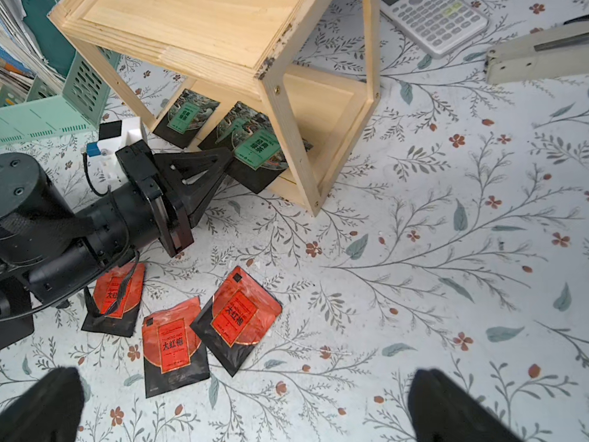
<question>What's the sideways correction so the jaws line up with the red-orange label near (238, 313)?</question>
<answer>left by 0.015 m</answer>
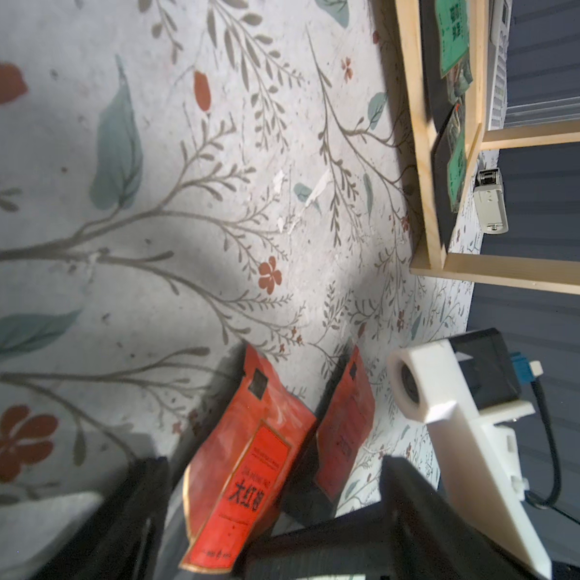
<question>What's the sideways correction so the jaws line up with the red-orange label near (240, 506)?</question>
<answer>left by 0.012 m</answer>
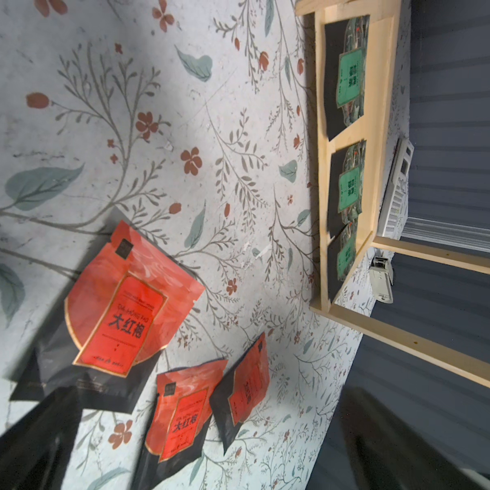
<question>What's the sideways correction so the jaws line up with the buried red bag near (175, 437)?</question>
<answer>left by 0.024 m</answer>
